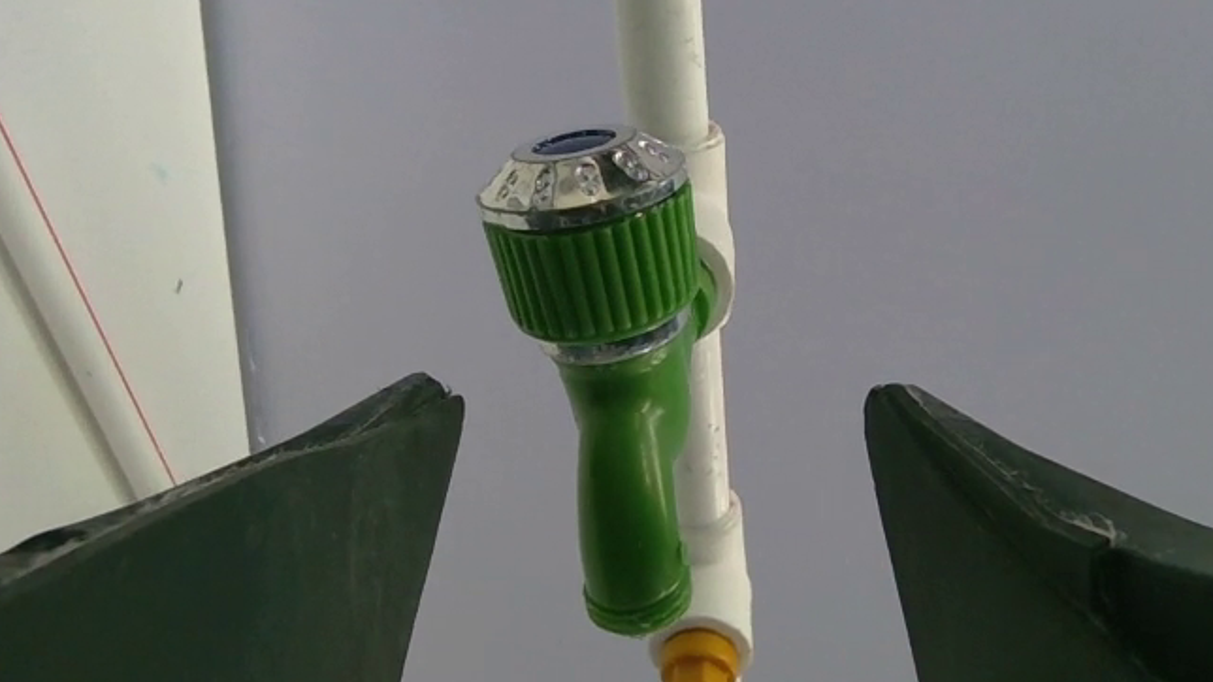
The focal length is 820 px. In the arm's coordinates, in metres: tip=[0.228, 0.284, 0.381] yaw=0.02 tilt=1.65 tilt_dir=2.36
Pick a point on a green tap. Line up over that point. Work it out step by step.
Green tap: at (613, 394)
Spot straight below the gripper: (659, 374)
Offset right in the image ≈ 0.002 m
Offset up in the image ≈ -0.004 m
Image right, in the arm's axes = (cos(yaw), sin(yaw)) = (cos(0.02), sin(0.02)) = (1.000, 0.020)
Image up, in the arm's axes = (-sin(yaw), cos(yaw)) = (-0.020, 1.000)
Move = offset right × image right + offset up × image up = 0.002 × (1.000, 0.020) + (-0.004) × (-0.020, 1.000) = (0.002, -0.004) m
Target = tip + move = (0.228, 0.284) + (0.002, -0.004) = (0.230, 0.280) m
Distance to move = √(0.002² + (-0.004)²) = 0.004 m
Already lined up (within 0.02 m)? 0.004 < 0.02, so yes
